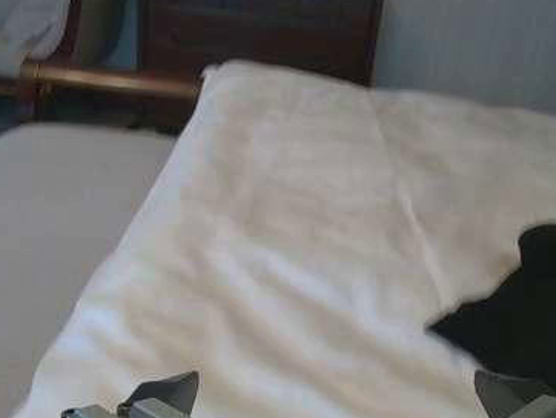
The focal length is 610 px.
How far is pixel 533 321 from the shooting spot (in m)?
0.480

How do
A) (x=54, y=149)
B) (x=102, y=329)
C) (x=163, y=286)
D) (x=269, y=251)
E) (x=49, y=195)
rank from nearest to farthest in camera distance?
(x=102, y=329) < (x=163, y=286) < (x=269, y=251) < (x=49, y=195) < (x=54, y=149)

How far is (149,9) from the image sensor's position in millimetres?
2912

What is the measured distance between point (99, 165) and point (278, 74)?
0.473 meters

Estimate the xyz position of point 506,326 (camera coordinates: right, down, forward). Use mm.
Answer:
(183, 94, 473)

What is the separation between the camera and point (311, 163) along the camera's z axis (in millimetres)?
870

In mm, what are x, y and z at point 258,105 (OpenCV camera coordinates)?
(-36, -202, 1204)

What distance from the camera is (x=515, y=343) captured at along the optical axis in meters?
0.452

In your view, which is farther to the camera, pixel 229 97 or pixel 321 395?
pixel 229 97

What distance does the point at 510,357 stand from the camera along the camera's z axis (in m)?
0.435

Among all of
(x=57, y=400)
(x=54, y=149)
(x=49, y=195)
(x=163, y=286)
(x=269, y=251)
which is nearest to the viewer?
(x=57, y=400)

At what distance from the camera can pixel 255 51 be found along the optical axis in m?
2.967

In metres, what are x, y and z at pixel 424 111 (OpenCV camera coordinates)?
(0.311, -0.205, 1.283)

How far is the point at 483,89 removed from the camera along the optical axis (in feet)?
11.399

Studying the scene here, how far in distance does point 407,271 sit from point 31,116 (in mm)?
1284

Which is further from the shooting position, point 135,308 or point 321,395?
point 135,308

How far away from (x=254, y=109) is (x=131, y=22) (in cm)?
234.3

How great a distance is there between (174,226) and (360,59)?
2.508 metres

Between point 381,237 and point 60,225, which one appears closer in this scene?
point 381,237

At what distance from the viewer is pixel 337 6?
2891 mm

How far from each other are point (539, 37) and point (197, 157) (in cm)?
307.0

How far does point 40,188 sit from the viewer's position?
3.808ft

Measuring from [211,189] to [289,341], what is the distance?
12.91 inches
